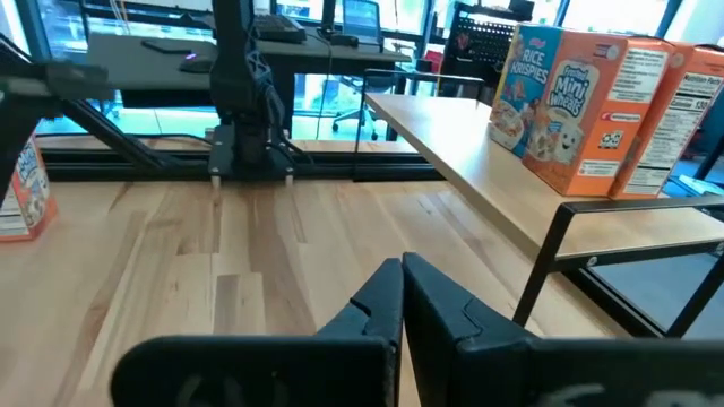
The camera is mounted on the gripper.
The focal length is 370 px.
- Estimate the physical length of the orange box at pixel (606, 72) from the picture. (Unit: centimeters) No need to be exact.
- Around 12cm.
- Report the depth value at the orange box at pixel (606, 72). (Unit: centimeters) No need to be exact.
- Around 27cm.
